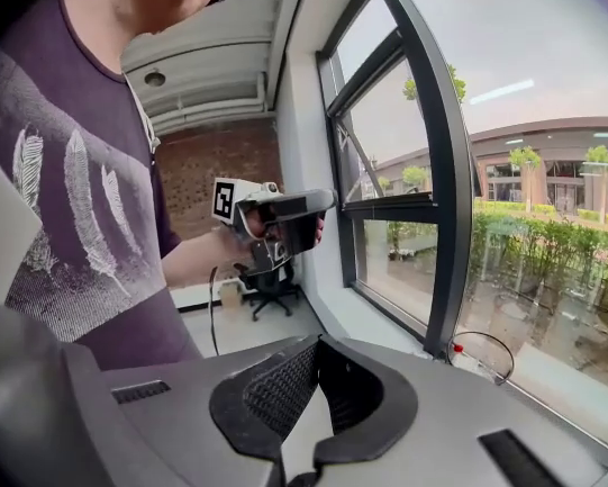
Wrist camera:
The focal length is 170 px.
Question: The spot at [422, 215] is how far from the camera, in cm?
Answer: approximately 58.3 centimetres

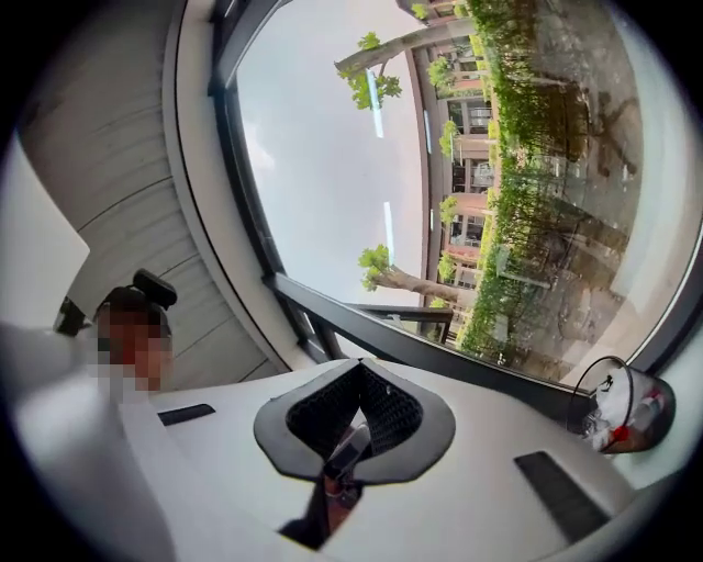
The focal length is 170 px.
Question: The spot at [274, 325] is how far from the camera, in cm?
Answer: approximately 149.3 centimetres

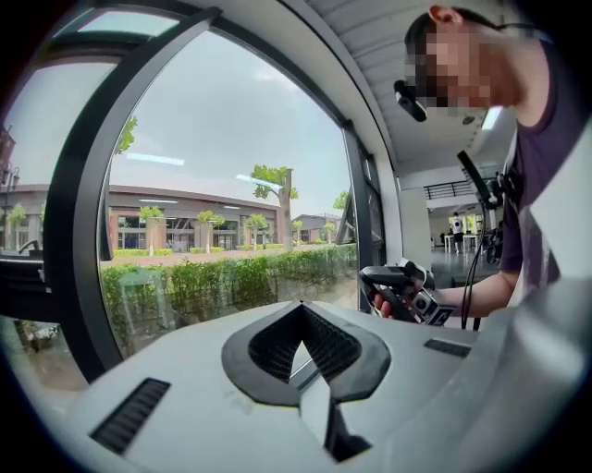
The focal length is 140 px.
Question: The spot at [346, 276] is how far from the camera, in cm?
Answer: approximately 108.2 centimetres

